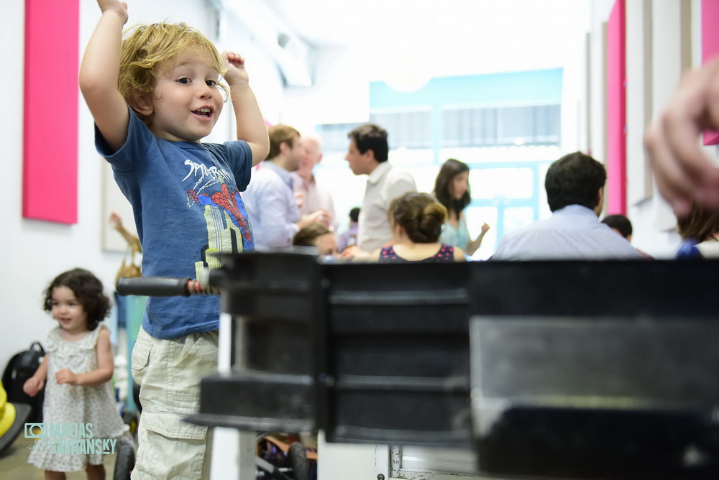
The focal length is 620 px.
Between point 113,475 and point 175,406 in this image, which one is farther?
point 113,475

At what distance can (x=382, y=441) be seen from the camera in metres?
0.54

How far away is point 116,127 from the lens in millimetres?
1062

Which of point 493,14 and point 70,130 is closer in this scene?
point 70,130

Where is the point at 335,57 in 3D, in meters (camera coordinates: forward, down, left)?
(9.30, -2.72, 0.36)

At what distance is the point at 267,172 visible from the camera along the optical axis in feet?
9.99

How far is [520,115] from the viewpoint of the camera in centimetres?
952

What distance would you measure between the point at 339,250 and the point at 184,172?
364 centimetres

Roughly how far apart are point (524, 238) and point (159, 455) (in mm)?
1565

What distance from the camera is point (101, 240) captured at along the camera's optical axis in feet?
14.5

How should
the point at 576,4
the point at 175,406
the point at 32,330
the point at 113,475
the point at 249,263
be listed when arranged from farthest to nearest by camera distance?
the point at 576,4 > the point at 32,330 > the point at 113,475 > the point at 175,406 > the point at 249,263

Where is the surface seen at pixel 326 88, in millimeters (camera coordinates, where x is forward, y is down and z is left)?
(9336, -2278, 501)

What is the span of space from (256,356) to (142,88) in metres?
0.82

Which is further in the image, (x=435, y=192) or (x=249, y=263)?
(x=435, y=192)

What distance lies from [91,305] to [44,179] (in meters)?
1.53

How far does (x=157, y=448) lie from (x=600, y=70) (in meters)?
4.94

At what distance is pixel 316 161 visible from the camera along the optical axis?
13.8ft

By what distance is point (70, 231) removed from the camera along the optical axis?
4059 mm

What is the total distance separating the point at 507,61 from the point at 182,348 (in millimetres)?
9012

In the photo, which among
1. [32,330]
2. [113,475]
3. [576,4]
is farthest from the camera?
[576,4]

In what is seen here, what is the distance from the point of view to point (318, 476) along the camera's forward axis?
1617 millimetres

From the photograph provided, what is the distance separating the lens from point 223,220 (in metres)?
1.19

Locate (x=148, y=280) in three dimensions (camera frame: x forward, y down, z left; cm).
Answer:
(74, 5, 25)
